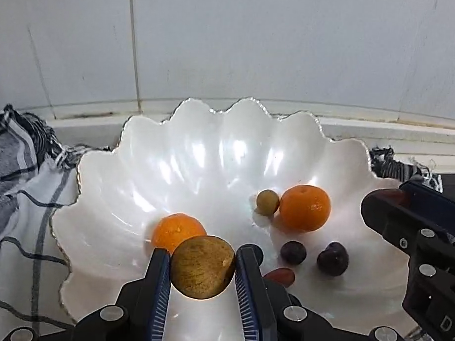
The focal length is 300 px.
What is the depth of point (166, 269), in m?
0.11
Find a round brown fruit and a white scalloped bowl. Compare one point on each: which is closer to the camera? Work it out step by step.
Round brown fruit: at (201, 263), depth ≈ 10.9 cm
White scalloped bowl: at (204, 163), depth ≈ 30.1 cm
Comparison: 10.9 < 30.1
Closer: round brown fruit
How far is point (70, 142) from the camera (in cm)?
32.8
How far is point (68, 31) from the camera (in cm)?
25.3
